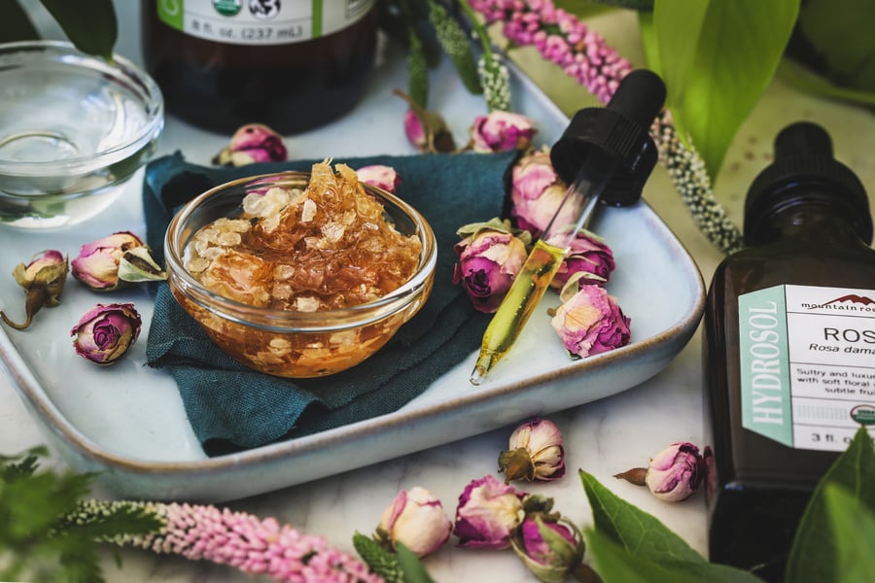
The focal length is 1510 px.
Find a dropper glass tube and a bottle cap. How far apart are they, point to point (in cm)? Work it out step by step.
Dropper glass tube: at (543, 261), depth ≈ 42.0 cm
Bottle cap: at (615, 137), depth ≈ 42.9 cm
Difference across the image ≈ 4.1 cm
Depth difference = 42.9 - 42.0 = 0.9 cm
Straight-line distance = sqrt(difference across the image^2 + depth difference^2) = sqrt(4.1^2 + 0.9^2) = 4.2 cm
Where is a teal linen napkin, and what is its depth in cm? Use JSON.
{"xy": [353, 390], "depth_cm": 39.1}
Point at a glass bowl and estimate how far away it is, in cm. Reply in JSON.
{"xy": [295, 327], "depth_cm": 37.5}
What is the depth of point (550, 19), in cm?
48.3
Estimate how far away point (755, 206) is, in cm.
43.1
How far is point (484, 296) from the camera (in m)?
0.415
